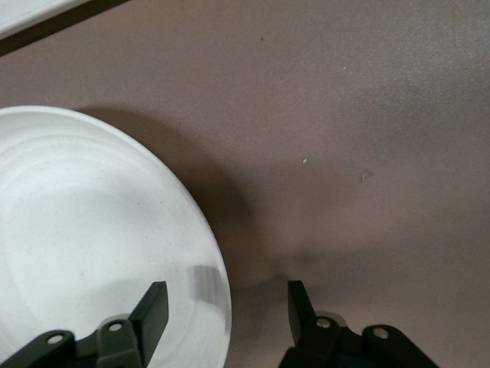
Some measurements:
From the tips of the fingers, how far forward along the approach axis is the plate at (x=99, y=222) in mm?
13 millimeters along the approach axis.
wrist view, fingers at the plate at (x=99, y=222), up or down?
Up.
What side-to-side motion aligns the claw with the plate at (x=99, y=222) in mm?
Just about 75 millimeters left.
